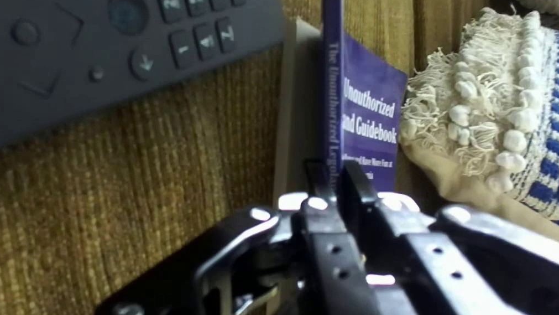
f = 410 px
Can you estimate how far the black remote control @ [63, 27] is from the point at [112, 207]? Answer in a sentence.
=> The distance from the point at [112, 207] to the black remote control @ [63, 27] is 0.059 m.
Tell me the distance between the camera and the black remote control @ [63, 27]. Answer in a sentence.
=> The camera is separated from the black remote control @ [63, 27] by 0.092 m.
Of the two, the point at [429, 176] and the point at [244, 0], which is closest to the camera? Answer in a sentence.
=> Of the point at [429, 176] and the point at [244, 0], the lower depth value goes to the point at [244, 0].
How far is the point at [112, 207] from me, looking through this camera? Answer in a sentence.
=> The point at [112, 207] sits 0.128 m from the camera.
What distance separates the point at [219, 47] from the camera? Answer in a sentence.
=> The picture puts the point at [219, 47] at a depth of 0.131 m.
